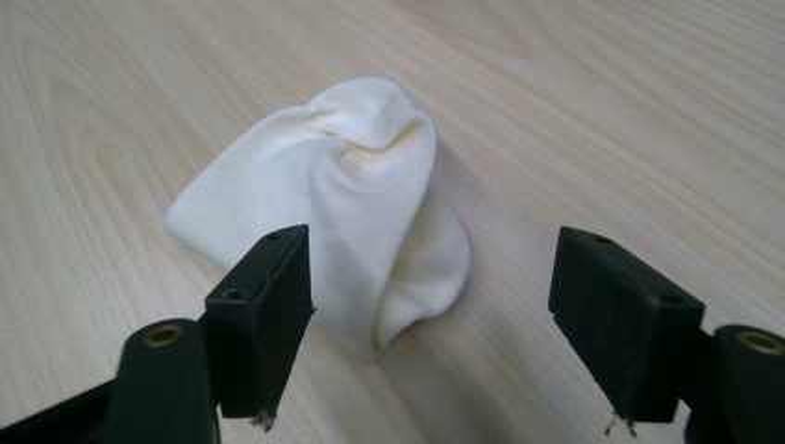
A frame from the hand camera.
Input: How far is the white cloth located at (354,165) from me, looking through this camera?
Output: Approx. 13.7 centimetres
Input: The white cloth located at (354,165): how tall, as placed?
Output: Approx. 3.0 centimetres
